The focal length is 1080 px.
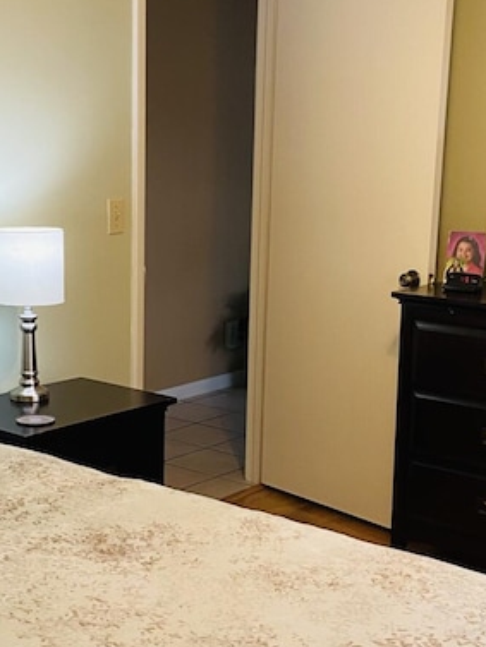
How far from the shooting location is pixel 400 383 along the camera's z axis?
3.59 metres

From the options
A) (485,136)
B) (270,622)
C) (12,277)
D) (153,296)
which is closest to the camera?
(270,622)

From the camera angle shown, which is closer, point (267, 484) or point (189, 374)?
point (267, 484)

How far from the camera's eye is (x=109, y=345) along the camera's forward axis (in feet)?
12.1

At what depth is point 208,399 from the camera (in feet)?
19.4

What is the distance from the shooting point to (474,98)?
379 cm

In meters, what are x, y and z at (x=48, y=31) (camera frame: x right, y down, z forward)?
(-0.60, -0.90, 3.30)

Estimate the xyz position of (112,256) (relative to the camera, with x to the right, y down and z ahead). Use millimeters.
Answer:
(-439, -226, 3628)

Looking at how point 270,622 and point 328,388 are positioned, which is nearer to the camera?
point 270,622

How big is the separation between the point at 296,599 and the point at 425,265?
222 cm

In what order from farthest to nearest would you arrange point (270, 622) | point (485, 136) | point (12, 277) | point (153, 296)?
point (153, 296)
point (485, 136)
point (12, 277)
point (270, 622)

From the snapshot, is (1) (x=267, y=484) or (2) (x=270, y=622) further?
(1) (x=267, y=484)

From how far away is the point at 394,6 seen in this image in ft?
12.2

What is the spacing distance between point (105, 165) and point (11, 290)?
0.76 meters

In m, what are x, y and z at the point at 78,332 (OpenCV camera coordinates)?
(-0.54, 0.03, 3.56)

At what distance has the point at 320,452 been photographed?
4.14 metres

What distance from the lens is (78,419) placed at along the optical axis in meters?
3.00

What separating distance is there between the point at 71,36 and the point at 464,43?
4.56 ft

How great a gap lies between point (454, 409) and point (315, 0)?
5.21ft

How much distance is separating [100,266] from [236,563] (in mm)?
1930

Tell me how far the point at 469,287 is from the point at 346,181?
65 cm

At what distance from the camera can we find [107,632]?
157 cm

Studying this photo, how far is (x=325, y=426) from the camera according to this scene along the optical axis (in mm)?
4107
